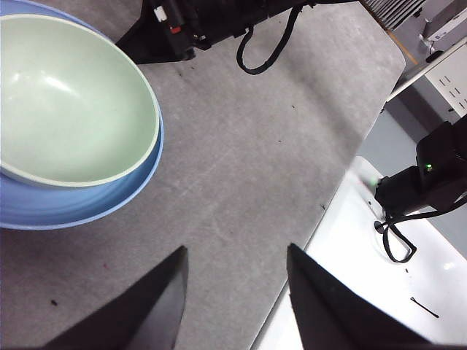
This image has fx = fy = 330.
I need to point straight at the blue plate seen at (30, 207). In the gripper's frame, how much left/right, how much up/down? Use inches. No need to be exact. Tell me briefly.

It's 6in left and 1in down in the gripper's frame.

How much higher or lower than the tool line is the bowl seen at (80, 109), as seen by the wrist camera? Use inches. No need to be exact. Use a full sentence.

In the end effector frame, the vertical misalignment between the approach axis and the bowl seen at (80, 109) is 1in up.

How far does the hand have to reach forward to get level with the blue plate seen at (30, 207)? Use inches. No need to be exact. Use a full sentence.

Along the gripper's pointing direction, the blue plate seen at (30, 207) lies ahead of the fingertips by 4in.

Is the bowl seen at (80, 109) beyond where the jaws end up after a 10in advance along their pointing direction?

no

